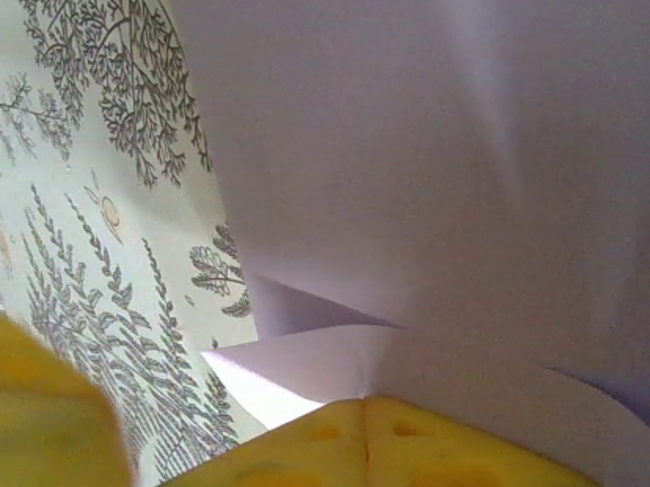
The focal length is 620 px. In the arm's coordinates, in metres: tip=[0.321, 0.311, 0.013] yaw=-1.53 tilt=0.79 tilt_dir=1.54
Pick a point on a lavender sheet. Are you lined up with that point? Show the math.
Lavender sheet: pixel (559, 55)
Spot straight below the gripper: (373, 425)
Error right in the picture ≈ 0.025 m
Error up in the picture ≈ 0.059 m
Picture right, in the arm's axes = (cos(yaw), sin(yaw)) = (cos(-1.53), sin(-1.53)) = (0.041, -0.999)
Picture up, in the arm's axes = (-sin(yaw), cos(yaw)) = (0.999, 0.041)
Move = error right * picture right + error up * picture up = 0.025 * (0.041, -0.999) + 0.059 * (0.999, 0.041) = (0.060, -0.023) m
New position = tip + move = (0.321, 0.311) + (0.060, -0.023) = (0.381, 0.288) m
Length of the move = sqrt(0.060^2 + (-0.023)^2) = 0.064 m
Lined up (within 0.02 m)? 0.064 >= 0.02, so no
